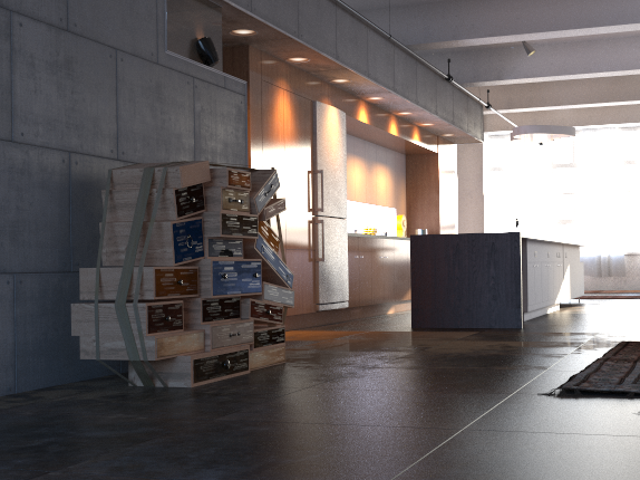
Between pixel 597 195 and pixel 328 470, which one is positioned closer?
pixel 328 470

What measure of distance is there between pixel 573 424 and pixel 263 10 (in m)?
5.43

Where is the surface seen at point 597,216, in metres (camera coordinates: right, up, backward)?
(6.44, 0.56, -22.76)

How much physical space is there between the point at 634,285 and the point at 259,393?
19.0m

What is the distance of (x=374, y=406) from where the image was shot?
4.48m

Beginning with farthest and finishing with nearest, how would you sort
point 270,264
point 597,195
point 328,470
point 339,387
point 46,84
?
point 597,195
point 270,264
point 46,84
point 339,387
point 328,470

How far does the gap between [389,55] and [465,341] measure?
182 inches

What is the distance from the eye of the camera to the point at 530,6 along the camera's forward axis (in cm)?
1210

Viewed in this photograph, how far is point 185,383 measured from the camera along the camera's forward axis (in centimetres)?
537

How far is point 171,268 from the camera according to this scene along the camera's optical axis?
17.9ft

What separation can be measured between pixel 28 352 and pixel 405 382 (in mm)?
2047

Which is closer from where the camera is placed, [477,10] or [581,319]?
[581,319]

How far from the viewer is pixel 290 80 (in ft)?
33.2

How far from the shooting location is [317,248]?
35.0 feet

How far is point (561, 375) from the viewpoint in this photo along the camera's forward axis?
18.3 ft

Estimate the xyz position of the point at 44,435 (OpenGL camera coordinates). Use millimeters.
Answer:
(-1074, -763, -3872)

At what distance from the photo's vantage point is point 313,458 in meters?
3.30

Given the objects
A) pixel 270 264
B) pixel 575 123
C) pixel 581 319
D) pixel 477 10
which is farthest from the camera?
pixel 575 123

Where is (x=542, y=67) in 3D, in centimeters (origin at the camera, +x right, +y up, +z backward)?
(337, 261, -1493)

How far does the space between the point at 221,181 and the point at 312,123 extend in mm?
4883

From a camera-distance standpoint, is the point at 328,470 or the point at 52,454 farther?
the point at 52,454

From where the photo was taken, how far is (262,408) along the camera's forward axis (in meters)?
4.52

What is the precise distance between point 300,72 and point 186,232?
509cm
